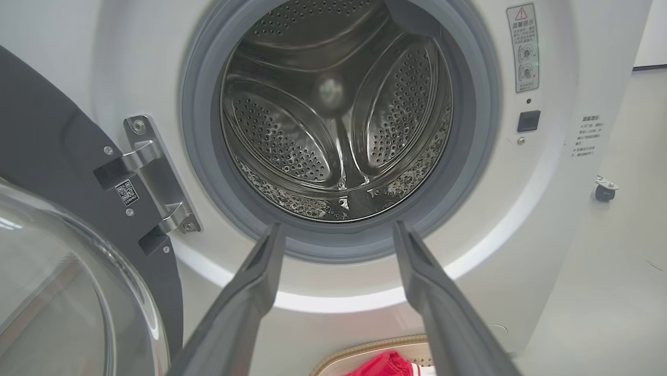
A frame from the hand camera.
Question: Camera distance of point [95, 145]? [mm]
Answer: about 205 mm

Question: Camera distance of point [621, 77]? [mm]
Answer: about 238 mm

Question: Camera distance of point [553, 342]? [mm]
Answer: about 559 mm

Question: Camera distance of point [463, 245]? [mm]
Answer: about 352 mm

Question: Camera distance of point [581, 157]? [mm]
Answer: about 279 mm

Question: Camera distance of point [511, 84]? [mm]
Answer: about 259 mm

